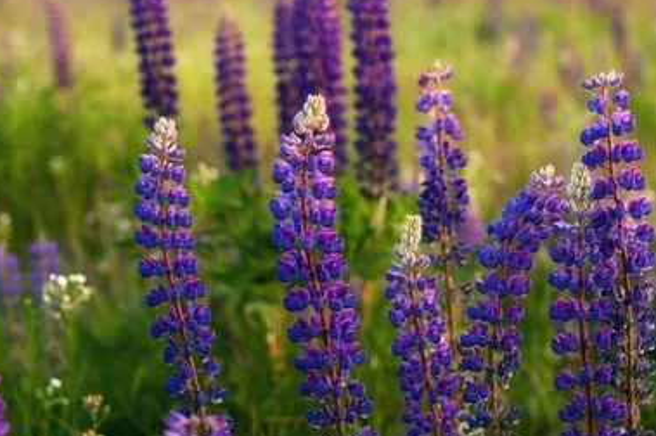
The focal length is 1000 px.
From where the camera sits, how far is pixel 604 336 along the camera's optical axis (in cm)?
175

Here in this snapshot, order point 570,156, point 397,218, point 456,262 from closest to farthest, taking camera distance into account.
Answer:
point 456,262 → point 397,218 → point 570,156

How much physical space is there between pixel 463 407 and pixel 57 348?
1.38m

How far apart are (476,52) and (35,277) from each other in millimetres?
7593

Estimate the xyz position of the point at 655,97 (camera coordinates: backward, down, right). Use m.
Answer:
(-7.78, -0.94, 2.55)

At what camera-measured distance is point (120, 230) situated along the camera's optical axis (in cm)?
490

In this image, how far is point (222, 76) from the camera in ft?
11.0

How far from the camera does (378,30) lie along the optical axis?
3126 mm

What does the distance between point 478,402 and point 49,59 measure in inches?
288

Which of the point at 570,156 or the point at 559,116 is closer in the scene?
the point at 570,156

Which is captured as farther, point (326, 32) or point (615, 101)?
point (326, 32)

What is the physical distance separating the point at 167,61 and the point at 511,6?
44.1ft

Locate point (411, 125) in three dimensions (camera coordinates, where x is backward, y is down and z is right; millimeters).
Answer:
(-7514, -697, 625)

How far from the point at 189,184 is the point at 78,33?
333 inches

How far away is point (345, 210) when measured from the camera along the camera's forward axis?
2762 mm

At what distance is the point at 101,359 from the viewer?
313cm

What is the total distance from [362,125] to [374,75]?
0.16m

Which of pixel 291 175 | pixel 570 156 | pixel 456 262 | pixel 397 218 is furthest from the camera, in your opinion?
pixel 570 156

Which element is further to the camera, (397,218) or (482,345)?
(397,218)

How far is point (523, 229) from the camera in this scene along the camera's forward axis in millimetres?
1768

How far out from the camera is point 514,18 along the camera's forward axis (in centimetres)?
1373

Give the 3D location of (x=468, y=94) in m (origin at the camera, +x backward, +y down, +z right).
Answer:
(-8.27, -1.03, 1.16)

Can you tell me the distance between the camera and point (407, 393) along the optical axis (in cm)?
202
